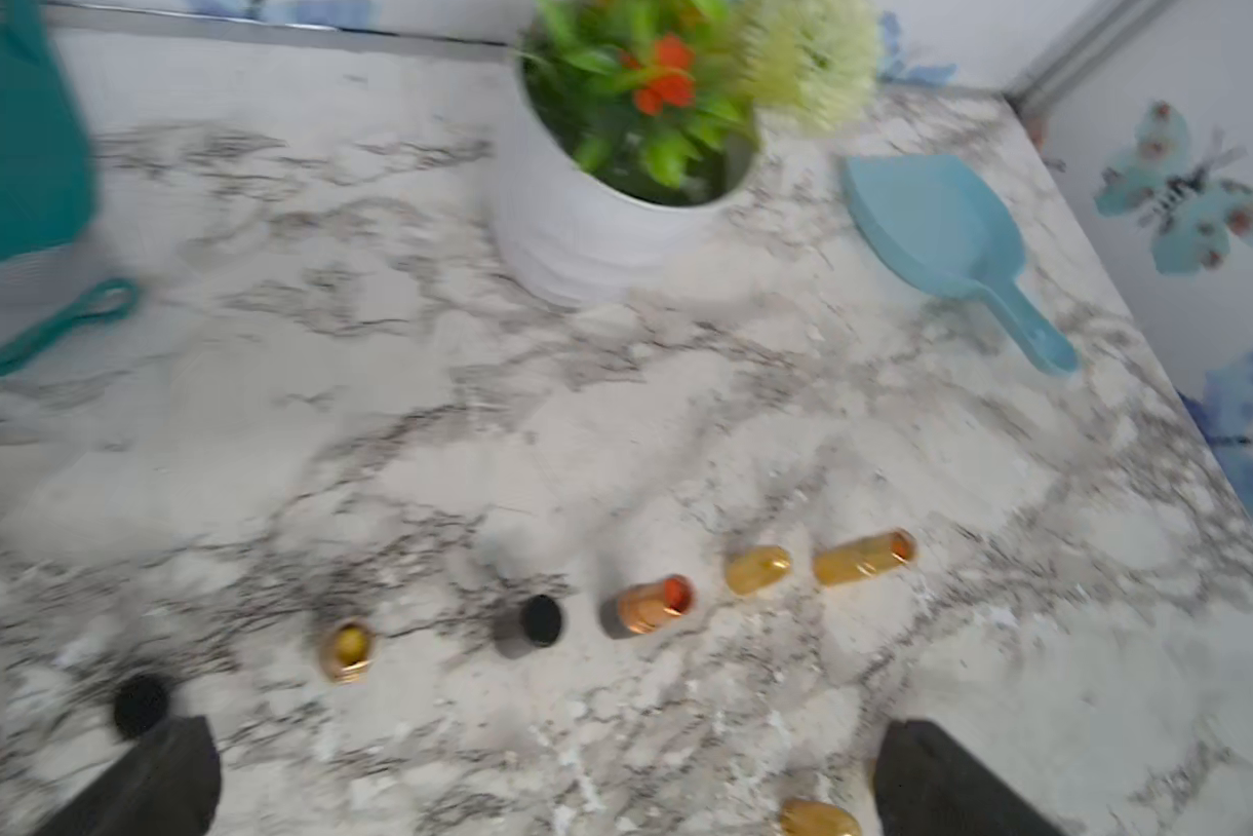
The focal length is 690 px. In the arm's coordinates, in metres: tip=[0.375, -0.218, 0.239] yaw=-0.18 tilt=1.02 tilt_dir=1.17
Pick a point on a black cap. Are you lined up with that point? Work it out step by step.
Black cap: at (142, 704)
Going straight down, the gripper lands at: (357, 765)
Error right in the picture ≈ -0.082 m
Error up in the picture ≈ 0.019 m
Picture right, in the arm's axes = (cos(yaw), sin(yaw)) = (cos(-0.18), sin(-0.18)) = (0.984, -0.179)
Picture up, in the arm's axes = (-sin(yaw), cos(yaw)) = (0.179, 0.984)
Move = error right × picture right + error up × picture up = -0.082 × (0.984, -0.179) + 0.019 × (0.179, 0.984) = (-0.077, 0.033) m
Goal = tip + move = (0.375, -0.218) + (-0.077, 0.033) = (0.298, -0.185) m
Distance to move = √((-0.077)² + 0.033²) = 0.084 m
Lined up (within 0.02 m)? 0.084 ≥ 0.02, so no
